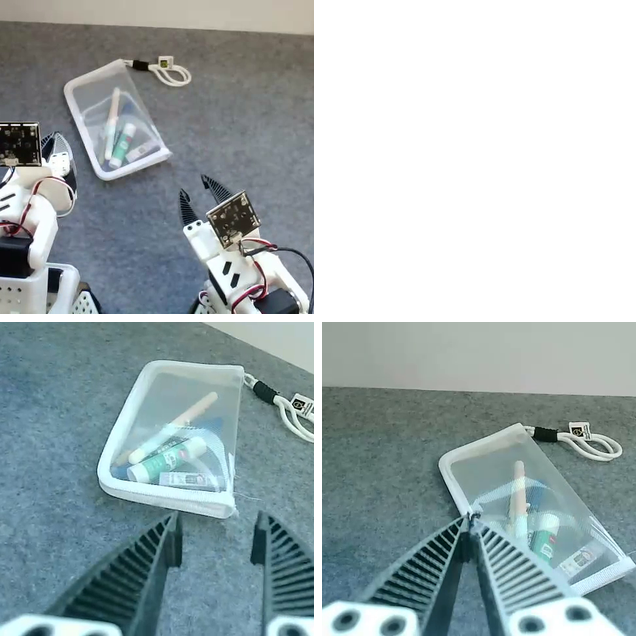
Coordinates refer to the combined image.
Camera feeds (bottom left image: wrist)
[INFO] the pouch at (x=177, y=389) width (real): 0.136 m
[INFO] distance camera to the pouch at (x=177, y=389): 0.426 m
